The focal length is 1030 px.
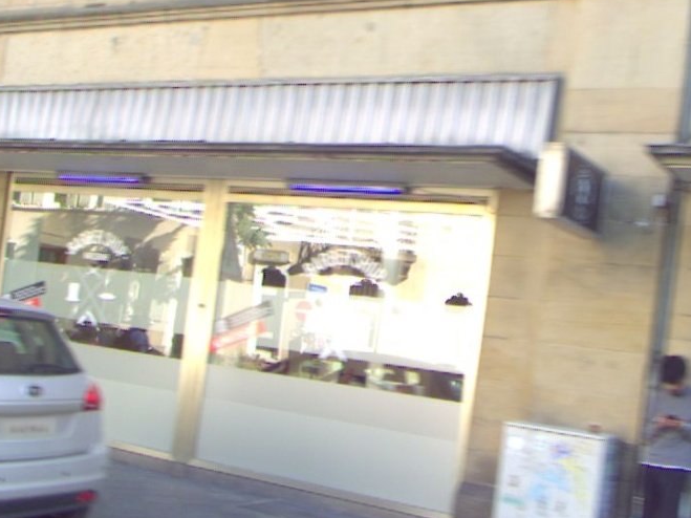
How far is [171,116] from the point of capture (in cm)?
1055

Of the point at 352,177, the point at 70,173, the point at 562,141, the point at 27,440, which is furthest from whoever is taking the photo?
the point at 70,173

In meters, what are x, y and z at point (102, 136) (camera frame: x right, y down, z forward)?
(-2.53, -1.21, 11.01)

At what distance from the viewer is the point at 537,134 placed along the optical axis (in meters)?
8.43

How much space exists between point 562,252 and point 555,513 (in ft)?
6.47

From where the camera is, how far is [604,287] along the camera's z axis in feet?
26.1

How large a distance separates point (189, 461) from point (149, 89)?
3.68 meters

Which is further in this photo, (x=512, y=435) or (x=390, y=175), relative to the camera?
(x=390, y=175)

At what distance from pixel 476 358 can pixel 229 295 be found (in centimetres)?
278

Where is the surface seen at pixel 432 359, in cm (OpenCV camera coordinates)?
(74, 83, 878)

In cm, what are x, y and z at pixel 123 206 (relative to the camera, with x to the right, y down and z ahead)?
(-269, -60, 1273)

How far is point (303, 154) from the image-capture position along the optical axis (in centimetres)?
853

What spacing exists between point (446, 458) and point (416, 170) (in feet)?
7.57

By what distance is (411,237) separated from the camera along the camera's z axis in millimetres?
11965

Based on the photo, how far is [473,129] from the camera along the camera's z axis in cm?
873

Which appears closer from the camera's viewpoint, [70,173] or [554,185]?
[554,185]

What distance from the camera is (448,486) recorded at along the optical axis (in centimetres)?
849

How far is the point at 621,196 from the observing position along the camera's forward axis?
315 inches

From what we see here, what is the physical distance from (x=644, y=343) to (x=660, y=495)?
1112mm

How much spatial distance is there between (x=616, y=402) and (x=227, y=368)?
4.07 metres

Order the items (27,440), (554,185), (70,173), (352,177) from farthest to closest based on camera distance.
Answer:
1. (70,173)
2. (352,177)
3. (554,185)
4. (27,440)

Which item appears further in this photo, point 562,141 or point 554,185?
point 562,141

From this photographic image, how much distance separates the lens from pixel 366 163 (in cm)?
830
